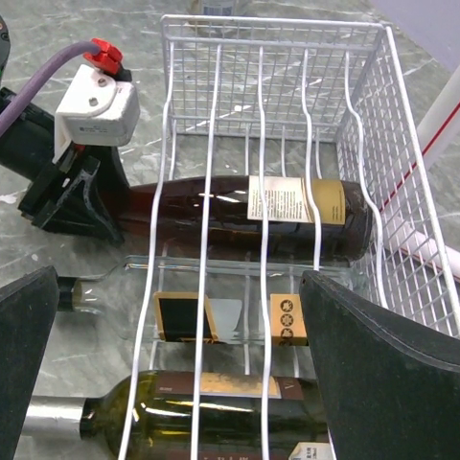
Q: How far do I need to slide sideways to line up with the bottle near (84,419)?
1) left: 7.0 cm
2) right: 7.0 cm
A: 1) left: 7.0 cm
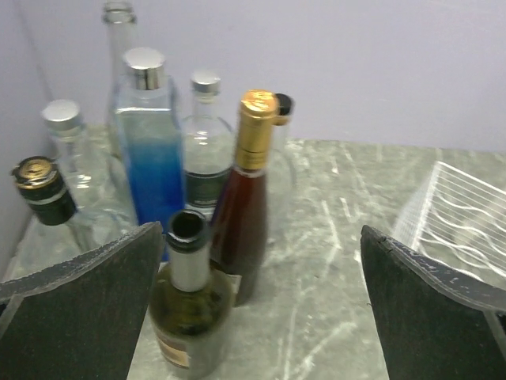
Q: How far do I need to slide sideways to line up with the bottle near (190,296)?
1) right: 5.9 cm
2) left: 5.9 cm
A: 2) left: 5.9 cm
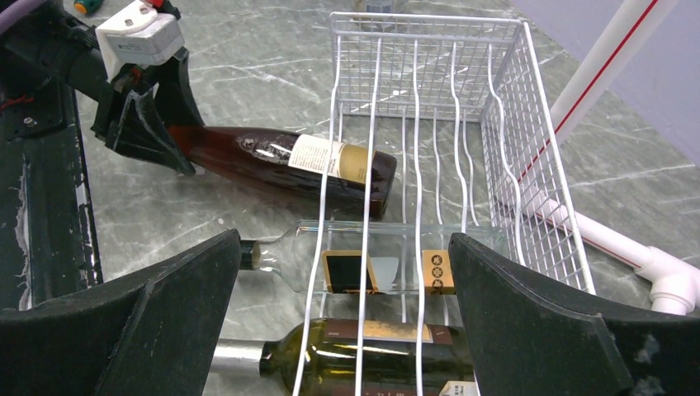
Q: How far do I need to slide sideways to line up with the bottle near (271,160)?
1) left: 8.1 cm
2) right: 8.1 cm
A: 1) left: 8.1 cm
